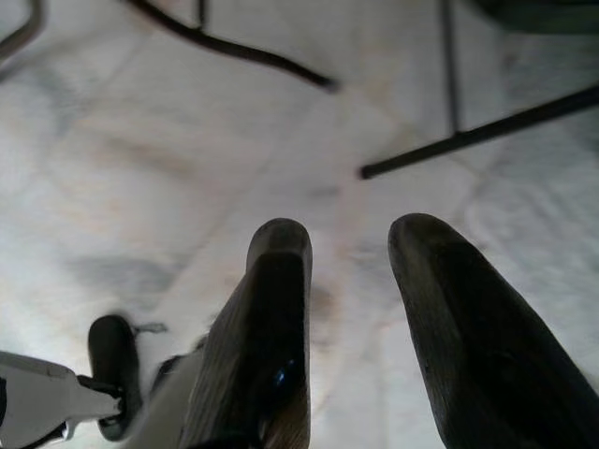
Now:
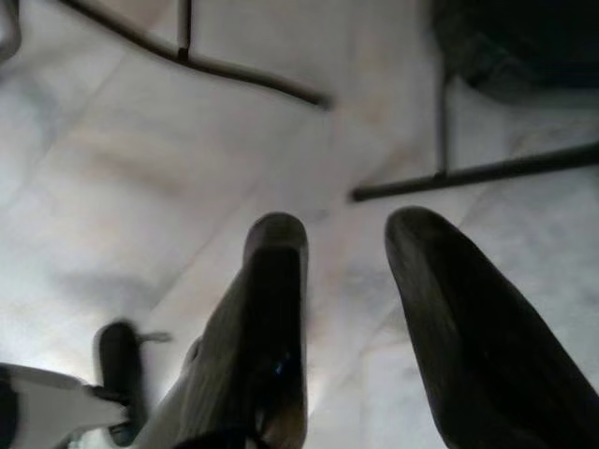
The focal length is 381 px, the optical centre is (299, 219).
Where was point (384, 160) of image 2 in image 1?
[390, 138]
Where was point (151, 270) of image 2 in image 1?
[162, 253]
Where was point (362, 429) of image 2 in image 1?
[380, 408]
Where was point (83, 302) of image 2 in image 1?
[94, 287]
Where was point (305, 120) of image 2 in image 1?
[312, 102]
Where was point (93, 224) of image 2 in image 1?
[104, 209]
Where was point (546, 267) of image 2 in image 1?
[553, 237]
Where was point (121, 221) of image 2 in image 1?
[132, 204]
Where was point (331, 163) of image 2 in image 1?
[339, 142]
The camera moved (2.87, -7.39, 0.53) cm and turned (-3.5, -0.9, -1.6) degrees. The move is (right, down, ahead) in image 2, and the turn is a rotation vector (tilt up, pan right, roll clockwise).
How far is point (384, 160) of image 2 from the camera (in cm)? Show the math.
Match in image 1: (390, 138)
Lens distortion: small
Without the rotation = (390, 138) rotated by (3.5, 0.9, 1.6) degrees = (400, 116)
Disparity in y = 116 - 160 = -44 px
Pixels from centre = 116 - 219 = -103 px
Depth = (focal length · move down - pixels from centre · move ahead) / disparity = (381 · (-7.39) - (-103) · 0.53) / (-44) = (-2815.59 - (-54.59)) / (-44) = -2761 / (-44) = 62.8 cm
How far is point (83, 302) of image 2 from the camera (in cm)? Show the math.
Match in image 1: (94, 287)
Lens distortion: small
Without the rotation = (94, 287) rotated by (3.5, 0.9, 1.6) degrees = (102, 257)
Disparity in y = 257 - 302 = -45 px
Pixels from centre = 257 - 219 = 38 px
Depth = (focal length · move down - pixels from centre · move ahead) / disparity = (381 · (-7.39) - 38 · 0.53) / (-45) = (-2815.59 - 20.14) / (-45) = -2835.73 / (-45) = 63.0 cm
